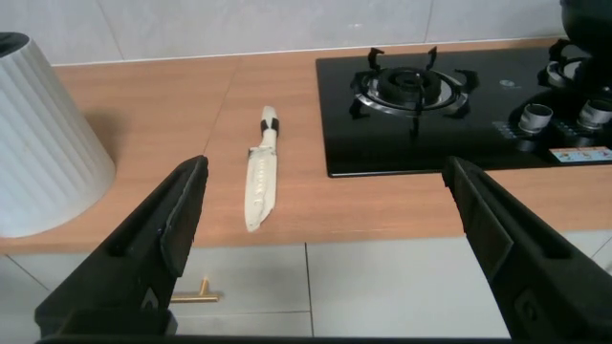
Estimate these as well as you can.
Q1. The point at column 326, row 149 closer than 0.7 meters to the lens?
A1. yes

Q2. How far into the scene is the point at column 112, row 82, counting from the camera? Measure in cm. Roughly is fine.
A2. roughly 72 centimeters

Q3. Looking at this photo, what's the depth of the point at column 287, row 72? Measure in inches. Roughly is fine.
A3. roughly 28 inches

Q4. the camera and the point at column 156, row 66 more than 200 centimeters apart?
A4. no

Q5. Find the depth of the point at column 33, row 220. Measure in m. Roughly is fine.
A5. roughly 0.38 meters

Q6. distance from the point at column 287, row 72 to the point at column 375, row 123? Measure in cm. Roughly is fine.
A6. roughly 28 centimeters

